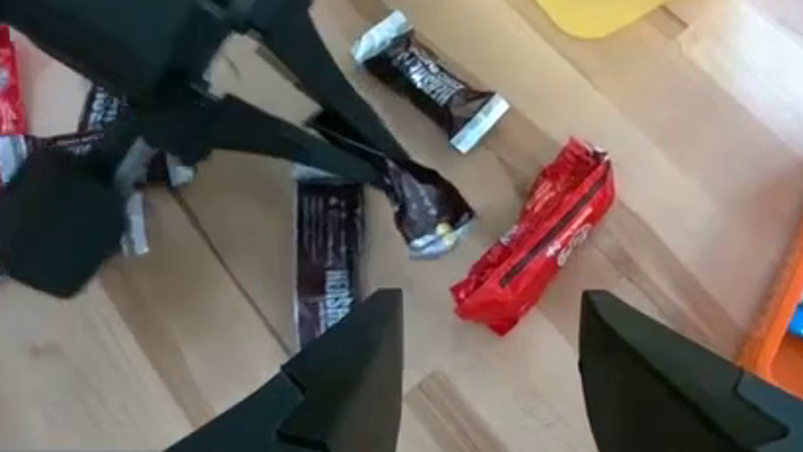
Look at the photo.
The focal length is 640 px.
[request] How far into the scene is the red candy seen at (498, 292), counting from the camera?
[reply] Judging by eye, the red candy seen at (498, 292) is 23.5 centimetres from the camera.
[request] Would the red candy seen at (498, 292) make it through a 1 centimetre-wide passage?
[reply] No
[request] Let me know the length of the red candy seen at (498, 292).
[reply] The longest visible dimension of the red candy seen at (498, 292) is 8.1 centimetres.
